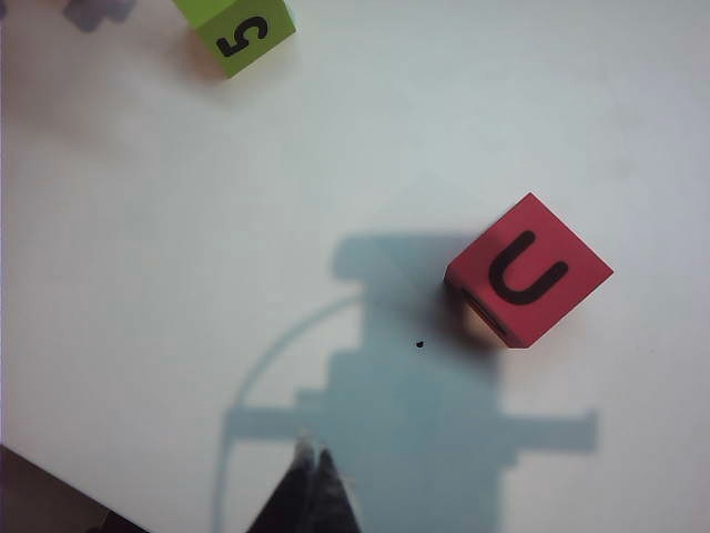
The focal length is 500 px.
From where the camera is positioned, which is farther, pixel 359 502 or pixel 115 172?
pixel 115 172

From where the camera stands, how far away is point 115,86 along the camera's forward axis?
32.3 centimetres

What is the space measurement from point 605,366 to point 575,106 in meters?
0.14

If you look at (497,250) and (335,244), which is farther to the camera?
(335,244)

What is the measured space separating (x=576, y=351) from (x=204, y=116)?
0.25m

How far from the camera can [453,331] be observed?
0.893 ft

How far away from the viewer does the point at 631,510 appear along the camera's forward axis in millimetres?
247

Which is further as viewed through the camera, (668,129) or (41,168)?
(41,168)

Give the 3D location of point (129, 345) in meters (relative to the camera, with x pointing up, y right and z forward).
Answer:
(-0.047, -0.134, 0.292)

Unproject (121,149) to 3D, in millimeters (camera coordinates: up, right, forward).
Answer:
(72, -149, 315)

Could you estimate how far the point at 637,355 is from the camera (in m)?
0.26

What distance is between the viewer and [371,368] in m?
0.27

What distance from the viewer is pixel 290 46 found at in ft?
1.03

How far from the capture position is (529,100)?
0.29m

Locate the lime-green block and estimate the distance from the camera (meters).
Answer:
(235,27), 0.282 meters

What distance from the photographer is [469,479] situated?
0.26 meters

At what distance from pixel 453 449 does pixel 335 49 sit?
240 mm

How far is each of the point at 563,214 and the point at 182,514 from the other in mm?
261
